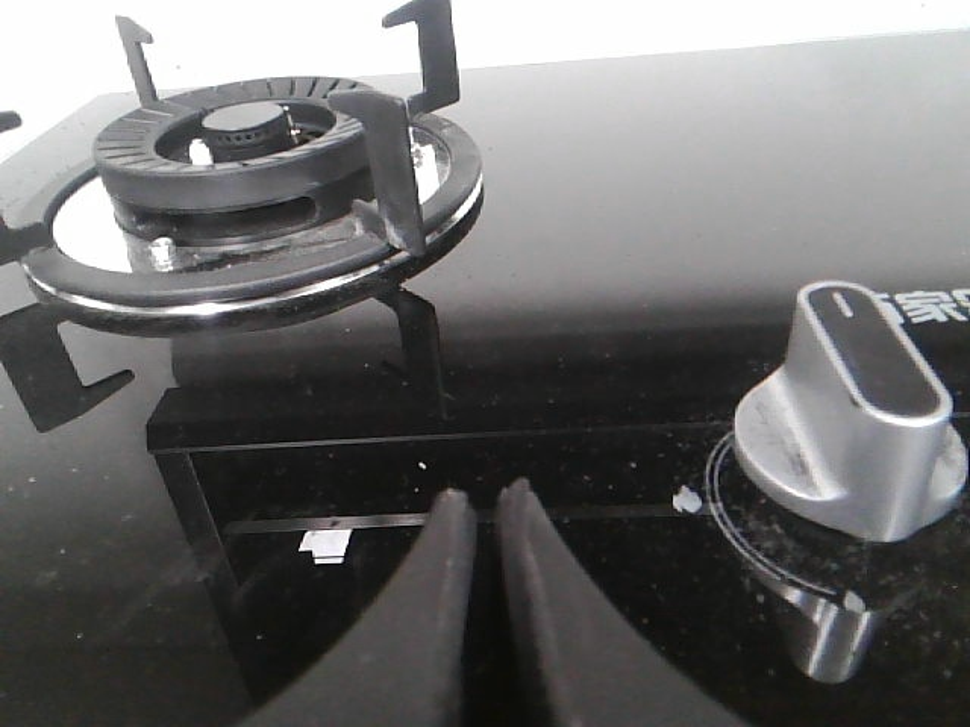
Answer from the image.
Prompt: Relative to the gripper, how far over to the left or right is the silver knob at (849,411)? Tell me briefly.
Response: Should be 66 mm right.

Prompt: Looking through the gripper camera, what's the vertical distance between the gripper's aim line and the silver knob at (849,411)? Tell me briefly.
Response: Roughly 11 mm up.

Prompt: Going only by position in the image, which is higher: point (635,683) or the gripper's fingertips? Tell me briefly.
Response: The gripper's fingertips are higher in the image.

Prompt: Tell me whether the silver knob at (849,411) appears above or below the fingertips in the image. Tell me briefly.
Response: The silver knob at (849,411) appears above the fingertips in the image.

